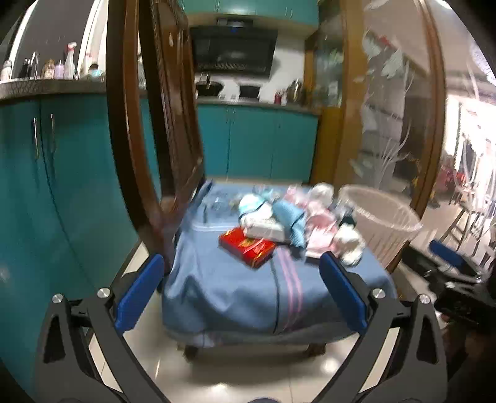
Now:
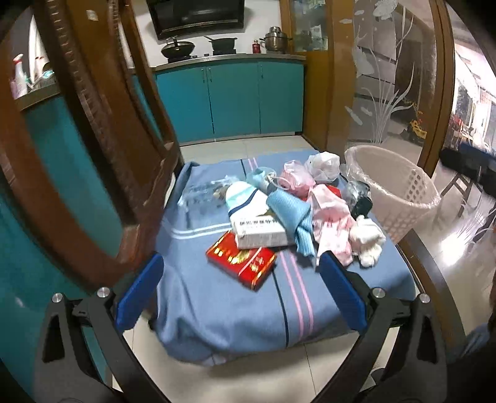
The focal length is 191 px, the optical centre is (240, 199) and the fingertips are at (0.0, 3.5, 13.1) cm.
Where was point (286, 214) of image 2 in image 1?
[284, 214]
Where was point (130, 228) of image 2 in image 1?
[169, 199]
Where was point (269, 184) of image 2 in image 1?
[274, 200]
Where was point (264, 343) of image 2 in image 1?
[256, 315]
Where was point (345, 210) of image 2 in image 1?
[330, 219]
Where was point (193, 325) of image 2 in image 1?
[199, 283]
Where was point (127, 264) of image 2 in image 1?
[166, 214]
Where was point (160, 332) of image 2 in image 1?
[167, 289]
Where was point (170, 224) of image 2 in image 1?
[191, 217]
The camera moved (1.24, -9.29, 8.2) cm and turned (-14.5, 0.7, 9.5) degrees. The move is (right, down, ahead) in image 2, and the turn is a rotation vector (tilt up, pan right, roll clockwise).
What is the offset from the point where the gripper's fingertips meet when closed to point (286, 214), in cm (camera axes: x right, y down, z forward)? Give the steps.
Match in image 1: (284, 214)
Lens distortion: small
Corrected for the turn = (284, 214) rotated by (14.5, -0.7, -9.5) degrees = (280, 158)
Parallax in y = 158 − 214 = -56 px
Pixels from centre = 158 − 199 = -41 px
Depth = (focal length × move down − pixels from centre × move ahead) / parallax = (191 × (-9.29) − (-41) × 8.2) / (-56) = (-1774.39 − (-336.2)) / (-56) = -1438.19 / (-56) = 25.7 cm
Right of the camera = (x − centre x) × depth / focal length = (286 − 240) × 25.7 / 191 = 6.2 cm
Down from the camera = (y − centre y) × depth / focal length = (214 − 199) × 25.7 / 191 = 2.0 cm
From the fingertips = (right, down, depth) − fingertips = (6.2, 2.0, 25.7) − (0.0, 3.5, 13.1) = (6.2, -1.5, 12.6) cm
Would closing now pinch that exact spot? no
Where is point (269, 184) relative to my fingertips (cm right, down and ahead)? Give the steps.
Match in image 1: (274, 200)
Lens distortion: small
Corrected for the turn = (274, 200) rotated by (14.5, -0.7, -9.5) degrees = (268, 145)
Parallax in y = 145 − 184 = -39 px
Pixels from centre = 145 − 199 = -54 px
Depth = (focal length × move down − pixels from centre × move ahead) / parallax = (191 × (-9.29) − (-54) × 8.2) / (-39) = (-1774.39 − (-442.8)) / (-39) = -1331.59 / (-39) = 34.1 cm
Right of the camera = (x − centre x) × depth / focal length = (269 − 240) × 34.1 / 191 = 5.2 cm
Down from the camera = (y − centre y) × depth / focal length = (184 − 199) × 34.1 / 191 = -2.7 cm
From the fingertips = (right, down, depth) − fingertips = (5.2, -2.7, 34.1) − (0.0, 3.5, 13.1) = (5.2, -6.2, 21.0) cm
Would closing now pinch that exact spot? no
